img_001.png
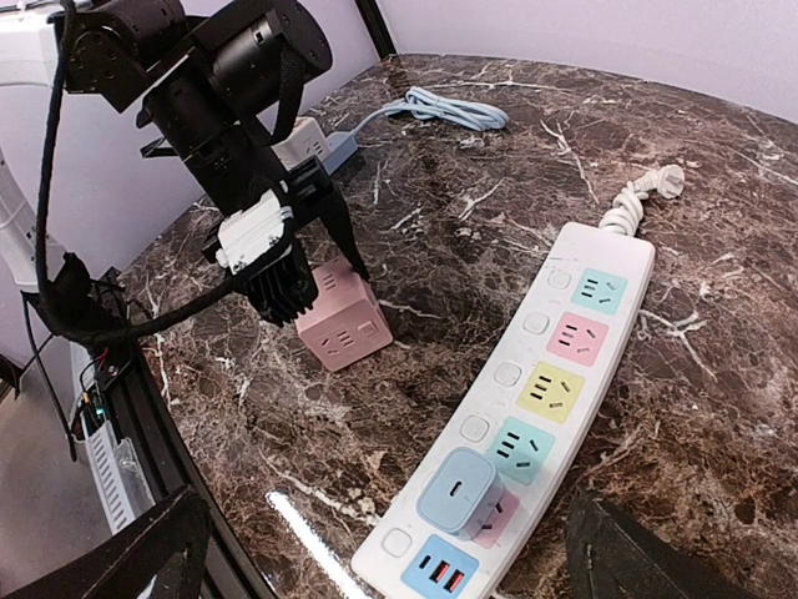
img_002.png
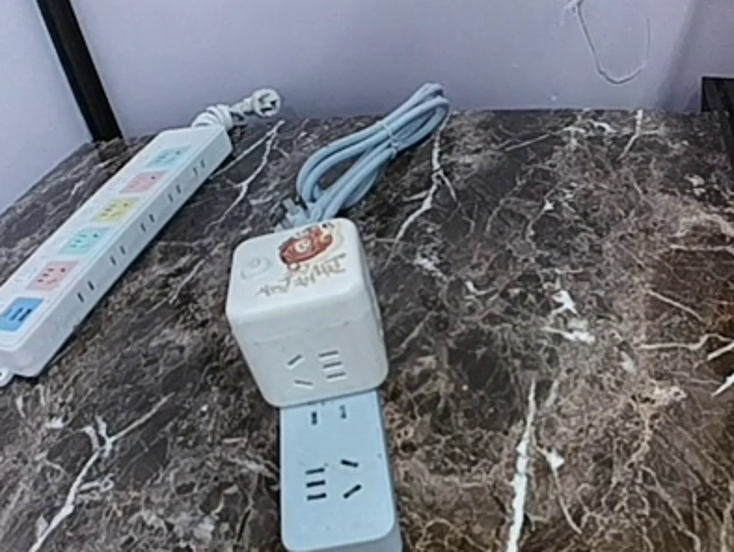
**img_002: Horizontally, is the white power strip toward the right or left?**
left

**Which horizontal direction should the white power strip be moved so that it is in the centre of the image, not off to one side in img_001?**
left

